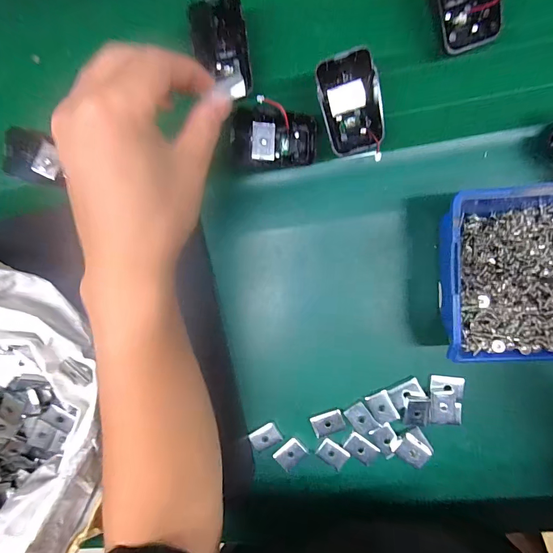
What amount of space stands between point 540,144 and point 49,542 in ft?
1.620

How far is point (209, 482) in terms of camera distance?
0.790 feet

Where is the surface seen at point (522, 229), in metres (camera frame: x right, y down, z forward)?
(0.184, -0.035, 0.242)

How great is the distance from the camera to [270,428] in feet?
0.984

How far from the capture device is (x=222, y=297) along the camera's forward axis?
301mm

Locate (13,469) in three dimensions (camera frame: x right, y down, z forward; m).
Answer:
(-0.259, 0.191, 0.318)

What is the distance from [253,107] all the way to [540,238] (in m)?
0.238

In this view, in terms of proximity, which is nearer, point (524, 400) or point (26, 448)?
point (524, 400)

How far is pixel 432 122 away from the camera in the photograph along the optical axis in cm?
28.4

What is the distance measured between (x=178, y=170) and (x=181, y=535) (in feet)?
0.759

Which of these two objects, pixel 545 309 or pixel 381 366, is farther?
pixel 381 366

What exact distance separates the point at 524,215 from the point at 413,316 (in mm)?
111

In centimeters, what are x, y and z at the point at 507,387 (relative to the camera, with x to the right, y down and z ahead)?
(20.1, 9.7, 28.0)

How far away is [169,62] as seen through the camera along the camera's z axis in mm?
161

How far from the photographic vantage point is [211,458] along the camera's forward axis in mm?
246

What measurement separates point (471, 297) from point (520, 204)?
0.261 feet

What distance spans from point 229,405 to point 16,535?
6.75 inches

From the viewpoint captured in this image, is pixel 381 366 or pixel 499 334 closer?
pixel 499 334

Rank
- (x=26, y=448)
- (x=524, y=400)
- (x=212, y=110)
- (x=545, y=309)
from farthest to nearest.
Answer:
(x=26, y=448)
(x=524, y=400)
(x=545, y=309)
(x=212, y=110)

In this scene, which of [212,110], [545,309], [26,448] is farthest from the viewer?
[26,448]

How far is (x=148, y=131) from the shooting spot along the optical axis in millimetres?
154

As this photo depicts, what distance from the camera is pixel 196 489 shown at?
0.735 feet

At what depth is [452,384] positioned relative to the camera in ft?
0.910
